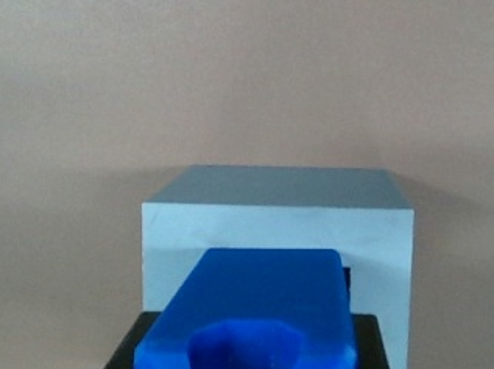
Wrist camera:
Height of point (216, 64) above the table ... 0.0cm
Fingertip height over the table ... 12.2cm
